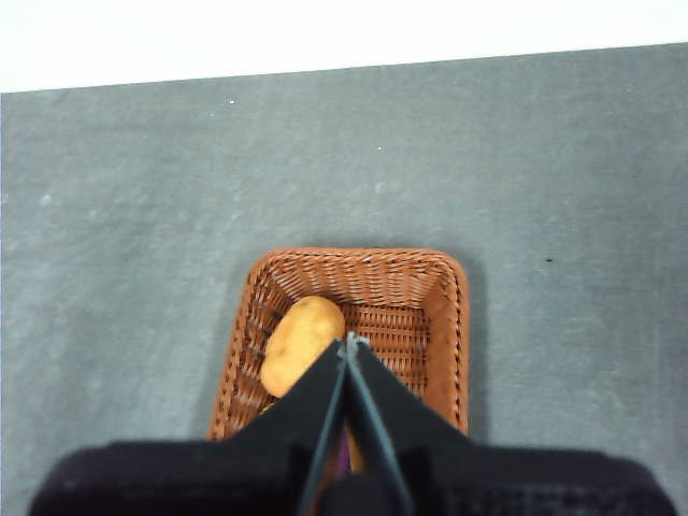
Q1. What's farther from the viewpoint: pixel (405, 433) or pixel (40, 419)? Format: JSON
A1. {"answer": "pixel (40, 419)"}

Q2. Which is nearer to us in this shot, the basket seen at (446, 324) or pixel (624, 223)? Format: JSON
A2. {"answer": "basket seen at (446, 324)"}

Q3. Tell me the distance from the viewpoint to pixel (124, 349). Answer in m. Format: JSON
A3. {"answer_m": 0.484}

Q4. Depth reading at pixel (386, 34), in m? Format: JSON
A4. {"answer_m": 0.555}

